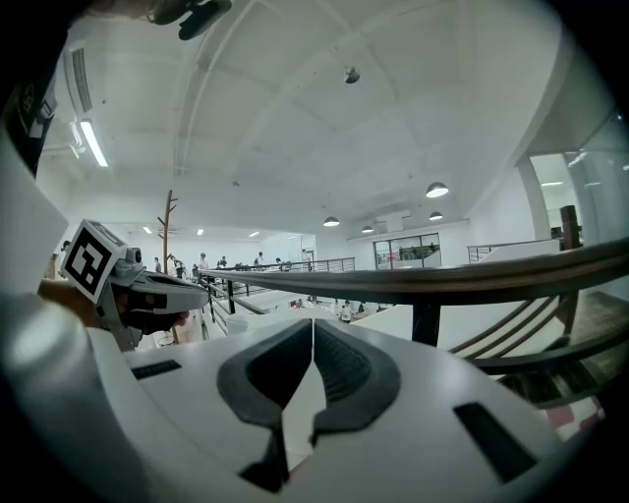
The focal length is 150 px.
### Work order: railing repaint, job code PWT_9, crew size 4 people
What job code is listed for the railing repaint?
The job code for the railing repaint is PWT_9.

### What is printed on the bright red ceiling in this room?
The ceiling is white, not red, and no printing can be seen on it.

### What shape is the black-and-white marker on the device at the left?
Square

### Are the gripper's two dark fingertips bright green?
No, the two fingertips are black.

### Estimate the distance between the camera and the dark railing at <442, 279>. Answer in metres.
Around 0.24 m.

